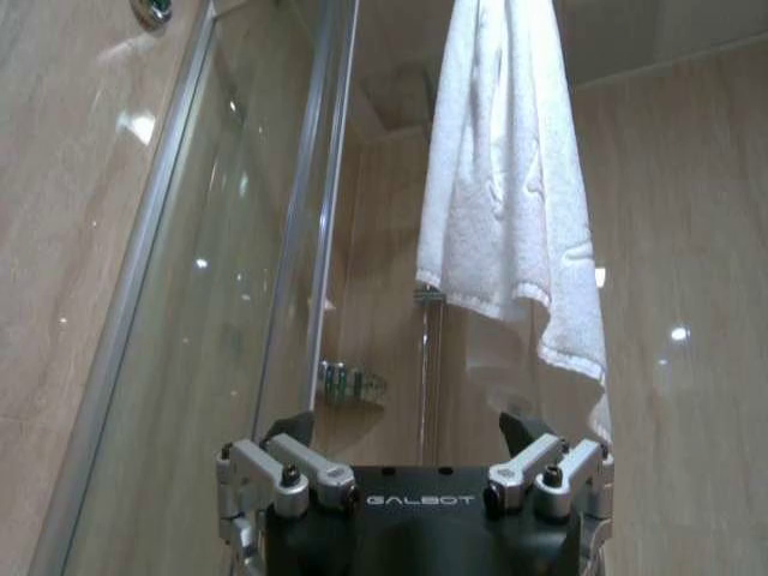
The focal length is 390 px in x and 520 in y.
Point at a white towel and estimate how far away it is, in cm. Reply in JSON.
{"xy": [505, 243], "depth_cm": 59.7}
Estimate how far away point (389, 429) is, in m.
1.430
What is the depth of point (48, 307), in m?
0.680
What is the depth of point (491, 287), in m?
0.591
